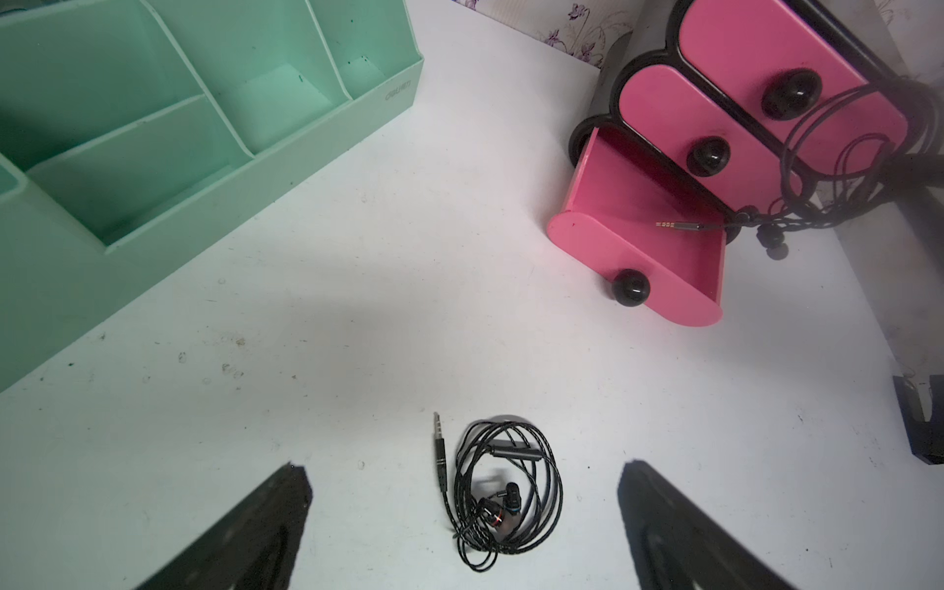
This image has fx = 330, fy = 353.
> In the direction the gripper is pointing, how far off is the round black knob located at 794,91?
around 18.9 centimeters
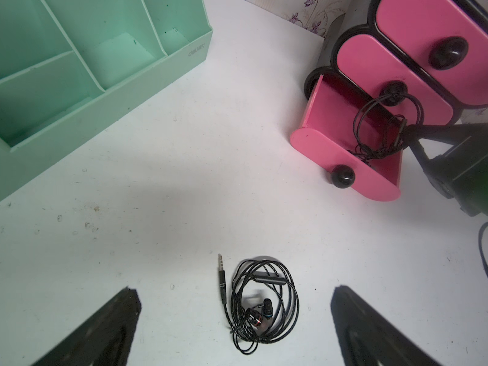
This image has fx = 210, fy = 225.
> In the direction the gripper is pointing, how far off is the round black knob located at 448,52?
around 18.5 centimeters
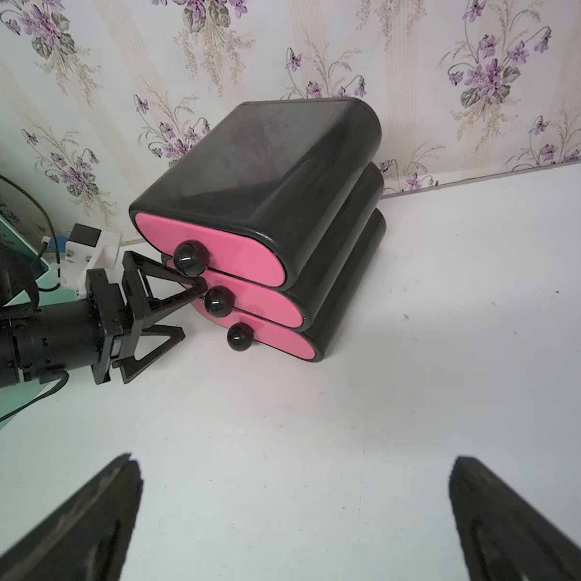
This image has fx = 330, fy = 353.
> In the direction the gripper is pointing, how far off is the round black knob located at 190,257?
around 19.8 centimeters
